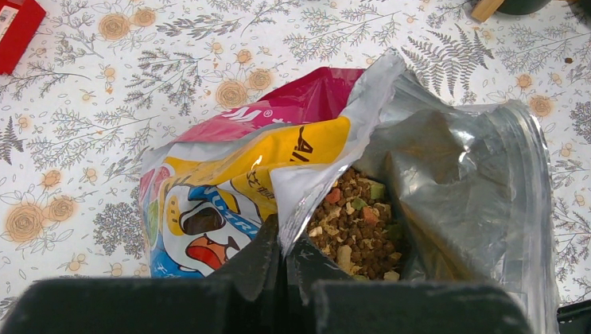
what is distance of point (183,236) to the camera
~16.0 cm
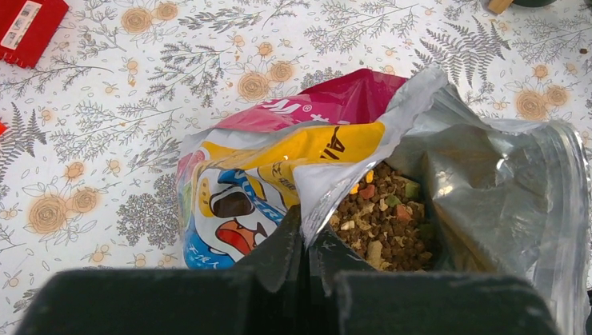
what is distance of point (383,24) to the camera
~46.7 cm
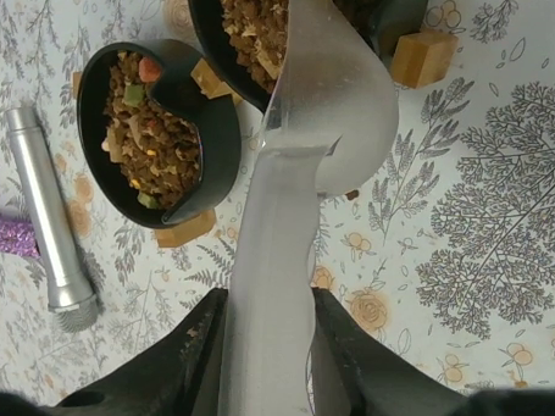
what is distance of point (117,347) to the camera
~58.0 cm
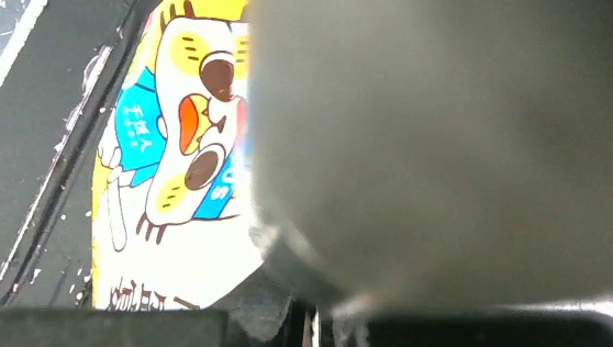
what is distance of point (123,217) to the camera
~25.4 cm
